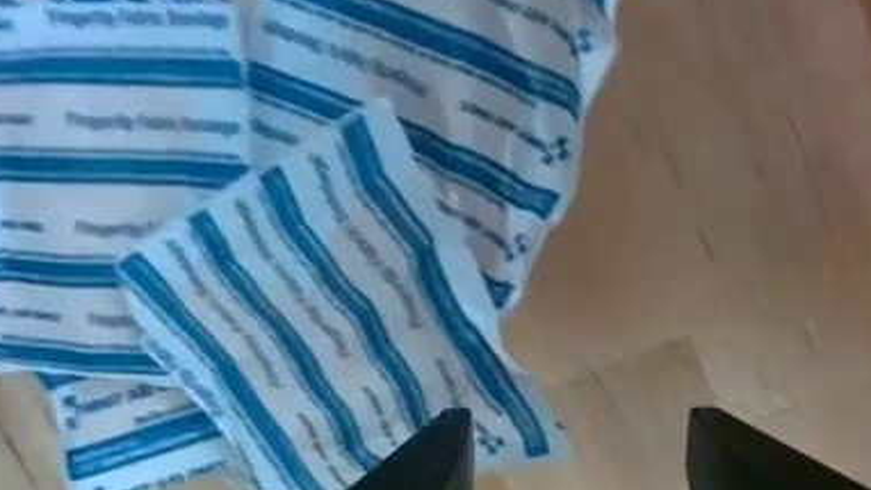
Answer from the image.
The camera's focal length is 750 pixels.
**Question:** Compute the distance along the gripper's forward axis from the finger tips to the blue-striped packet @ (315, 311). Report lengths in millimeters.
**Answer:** 14 millimeters ahead.

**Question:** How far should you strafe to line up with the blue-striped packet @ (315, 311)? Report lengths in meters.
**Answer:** 0.044 meters to the left.

